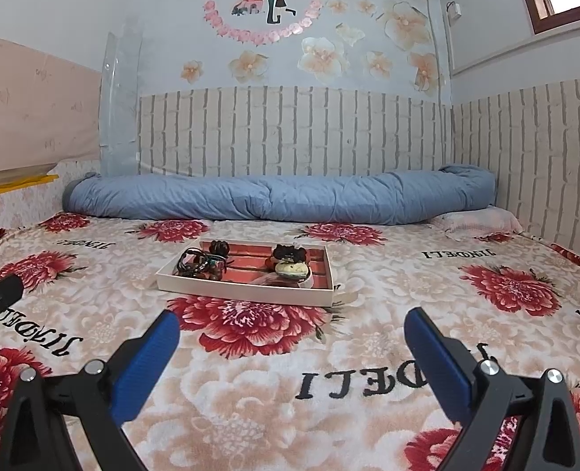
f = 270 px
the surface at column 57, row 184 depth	93.6 centimetres.
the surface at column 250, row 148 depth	138.2 centimetres.
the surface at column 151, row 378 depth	7.9 centimetres.
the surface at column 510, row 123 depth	84.3 centimetres.
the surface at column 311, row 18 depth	117.9 centimetres.
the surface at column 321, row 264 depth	64.6 centimetres.
